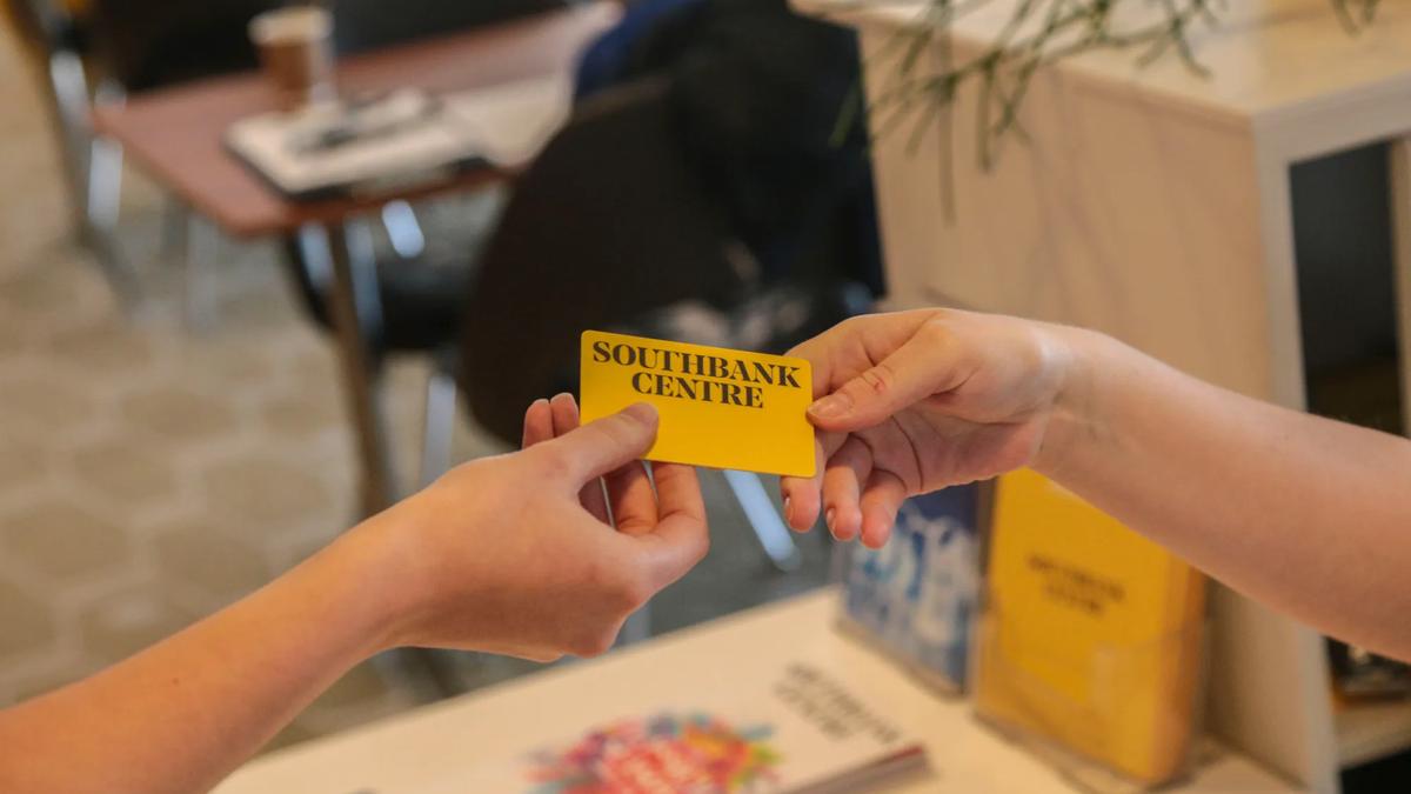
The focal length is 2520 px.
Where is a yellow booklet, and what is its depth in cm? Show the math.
Position in the image: (1087, 632)
Edge pixels: (1010, 476), (1159, 779)
Span in pixels = √((1159 − 1010)² + (779 − 476)²) = 338 px
Actual span ≈ 15.2 cm
Distance = focal length × actual span ÷ span in pixels = 2520 × 15.2 ÷ 338 = 113.3 cm
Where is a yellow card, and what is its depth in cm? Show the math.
Position in the image: (706, 401)
Edge pixels: (584, 362), (810, 433)
Span in pixels = √((810 − 584)² + (433 − 362)²) = 237 px
Actual span ≈ 8.8 cm
Distance = focal length × actual span ÷ span in pixels = 2520 × 8.8 ÷ 237 = 93.6 cm
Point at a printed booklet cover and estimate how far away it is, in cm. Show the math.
Position in the image: (724, 746)
Edge pixels: (461, 780), (915, 738)
Span in pixels = √((915 − 461)² + (780 − 738)²) = 456 px
Actual span ≈ 21.2 cm
Distance = focal length × actual span ÷ span in pixels = 2520 × 21.2 ÷ 456 = 117.2 cm
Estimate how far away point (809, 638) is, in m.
1.280
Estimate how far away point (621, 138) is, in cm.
172.0
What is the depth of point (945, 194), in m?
1.220
